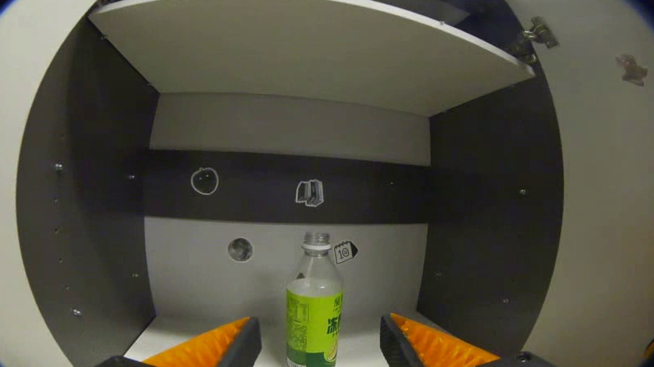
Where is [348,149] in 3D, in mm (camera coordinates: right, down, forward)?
(37, -68, 453)

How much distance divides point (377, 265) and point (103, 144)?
0.482m

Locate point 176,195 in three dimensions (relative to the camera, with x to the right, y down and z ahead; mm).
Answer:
(-245, 19, 379)

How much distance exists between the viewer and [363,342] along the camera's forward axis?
356 millimetres

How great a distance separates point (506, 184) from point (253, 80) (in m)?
0.406

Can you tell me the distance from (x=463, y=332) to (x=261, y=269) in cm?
36.3

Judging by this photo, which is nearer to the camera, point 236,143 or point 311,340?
point 311,340

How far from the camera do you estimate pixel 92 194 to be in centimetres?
20.4

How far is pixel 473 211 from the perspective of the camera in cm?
36.4

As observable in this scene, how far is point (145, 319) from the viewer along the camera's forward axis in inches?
11.86

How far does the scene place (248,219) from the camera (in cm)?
40.7

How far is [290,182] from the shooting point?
0.425 meters

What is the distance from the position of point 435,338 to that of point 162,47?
401 millimetres

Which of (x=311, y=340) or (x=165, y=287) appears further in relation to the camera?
(x=165, y=287)

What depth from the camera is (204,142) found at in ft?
1.299

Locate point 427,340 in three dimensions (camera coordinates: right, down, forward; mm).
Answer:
(52, 88, 102)

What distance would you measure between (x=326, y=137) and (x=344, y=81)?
11.7 cm

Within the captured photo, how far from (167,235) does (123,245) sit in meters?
0.096

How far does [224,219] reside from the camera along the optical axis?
1.304 ft

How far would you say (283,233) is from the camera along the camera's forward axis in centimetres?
41.9

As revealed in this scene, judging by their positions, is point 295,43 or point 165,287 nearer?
point 295,43
